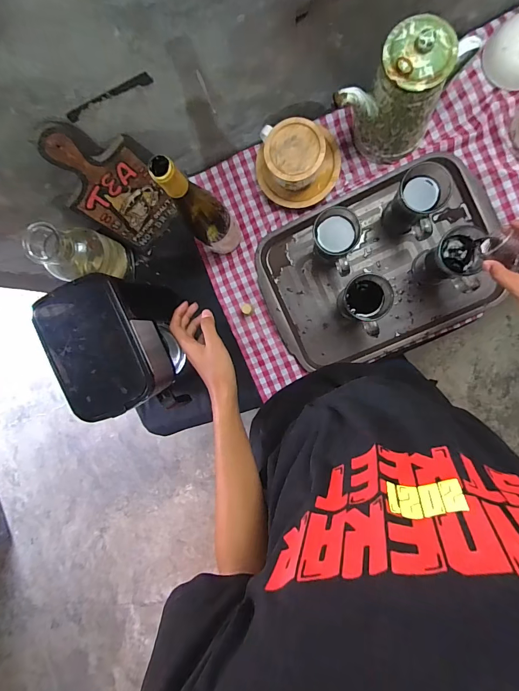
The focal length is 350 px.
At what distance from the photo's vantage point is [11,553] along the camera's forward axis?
160.7 cm

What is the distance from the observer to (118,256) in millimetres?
732

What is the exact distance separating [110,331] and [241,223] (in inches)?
14.51

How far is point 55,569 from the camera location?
5.229ft

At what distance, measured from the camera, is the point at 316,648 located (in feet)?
0.659

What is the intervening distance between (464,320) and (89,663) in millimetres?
2117

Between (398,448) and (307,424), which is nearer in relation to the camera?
(398,448)

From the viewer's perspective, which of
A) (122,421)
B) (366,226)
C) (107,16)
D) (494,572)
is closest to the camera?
(494,572)

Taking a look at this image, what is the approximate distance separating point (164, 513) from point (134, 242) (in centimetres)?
128.2

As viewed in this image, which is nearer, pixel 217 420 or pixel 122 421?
pixel 217 420

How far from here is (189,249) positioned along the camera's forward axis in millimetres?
740

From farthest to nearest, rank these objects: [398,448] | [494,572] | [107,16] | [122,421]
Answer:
[122,421]
[107,16]
[398,448]
[494,572]

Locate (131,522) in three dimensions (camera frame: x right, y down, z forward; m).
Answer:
(-0.564, 0.780, 1.563)

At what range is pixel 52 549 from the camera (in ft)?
5.277

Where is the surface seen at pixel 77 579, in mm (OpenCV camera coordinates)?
(-815, 1052, 1588)

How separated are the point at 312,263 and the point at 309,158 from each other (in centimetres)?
18.9

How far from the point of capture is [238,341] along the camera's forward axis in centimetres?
73.2

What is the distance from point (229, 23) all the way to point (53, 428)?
1.666m

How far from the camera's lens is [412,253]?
0.683 m

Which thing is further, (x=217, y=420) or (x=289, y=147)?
(x=289, y=147)

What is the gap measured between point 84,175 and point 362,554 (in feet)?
2.018

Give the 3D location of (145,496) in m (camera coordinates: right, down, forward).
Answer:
(-0.501, 0.666, 1.562)

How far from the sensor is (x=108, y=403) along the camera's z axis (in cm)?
50.1
